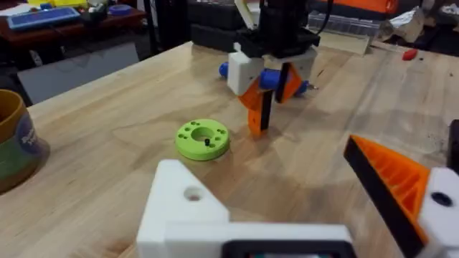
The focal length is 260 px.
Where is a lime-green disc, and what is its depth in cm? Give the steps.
Location: (199, 130)
Opposite edges: (175, 139), (229, 139)
Size in pixels = 229 - 175 = 54 px
Physical size ~ 8.7 cm
Depth = focal length * physical size / size in pixels = 260 * 8.7 / 54 = 41.9 cm
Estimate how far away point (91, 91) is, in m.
0.579
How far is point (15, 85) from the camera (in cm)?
213.4
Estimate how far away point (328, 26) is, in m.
0.755
